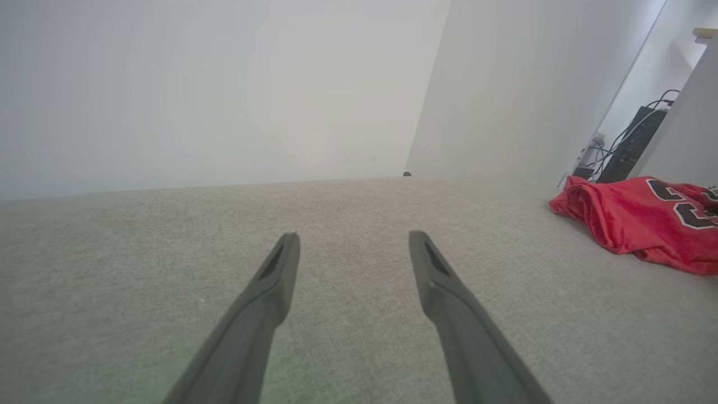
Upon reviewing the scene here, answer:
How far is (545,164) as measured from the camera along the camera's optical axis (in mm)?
1019

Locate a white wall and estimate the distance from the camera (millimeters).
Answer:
[225, 90], 422 millimeters

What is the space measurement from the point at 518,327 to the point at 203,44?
1.584ft

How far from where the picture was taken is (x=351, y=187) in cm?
32.1

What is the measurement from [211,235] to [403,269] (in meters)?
0.144

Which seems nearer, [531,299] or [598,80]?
[531,299]

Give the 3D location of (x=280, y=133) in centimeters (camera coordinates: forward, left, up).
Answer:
(49.6, 14.2, 10.4)

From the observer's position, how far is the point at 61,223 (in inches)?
7.68

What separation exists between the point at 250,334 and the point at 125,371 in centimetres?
10.1

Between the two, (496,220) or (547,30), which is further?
(547,30)

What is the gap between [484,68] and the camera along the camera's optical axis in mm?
665

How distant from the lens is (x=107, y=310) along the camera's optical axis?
0.449ft

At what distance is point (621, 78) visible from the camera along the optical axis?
995mm

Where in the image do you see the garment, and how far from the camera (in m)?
(639,222), 0.314 m

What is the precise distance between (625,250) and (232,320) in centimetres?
38.5

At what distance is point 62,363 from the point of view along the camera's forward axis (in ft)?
0.360

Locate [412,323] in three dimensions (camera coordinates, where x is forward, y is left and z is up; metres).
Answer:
(0.158, -0.031, -0.077)

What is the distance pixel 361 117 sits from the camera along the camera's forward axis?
1.842ft

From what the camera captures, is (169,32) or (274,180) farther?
(274,180)
